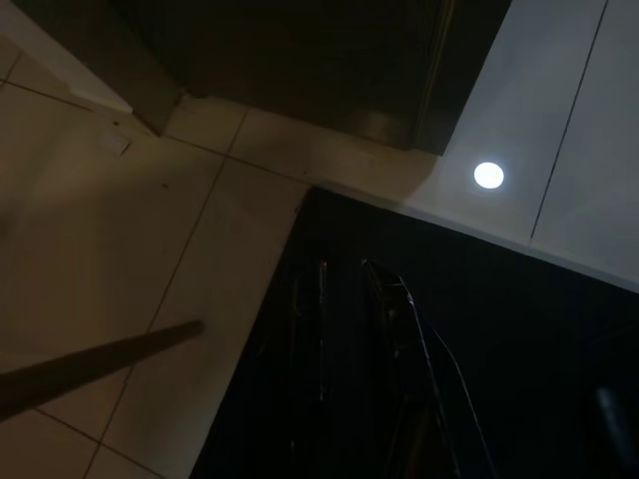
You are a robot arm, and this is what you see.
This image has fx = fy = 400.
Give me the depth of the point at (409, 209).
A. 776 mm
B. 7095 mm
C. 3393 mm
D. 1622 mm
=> A
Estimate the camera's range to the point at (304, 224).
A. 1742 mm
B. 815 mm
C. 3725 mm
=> B
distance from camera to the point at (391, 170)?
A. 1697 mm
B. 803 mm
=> B
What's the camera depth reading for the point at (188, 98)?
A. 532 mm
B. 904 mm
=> B
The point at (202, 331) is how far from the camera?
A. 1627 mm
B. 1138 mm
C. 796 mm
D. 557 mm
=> C
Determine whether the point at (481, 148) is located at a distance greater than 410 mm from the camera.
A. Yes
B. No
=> A
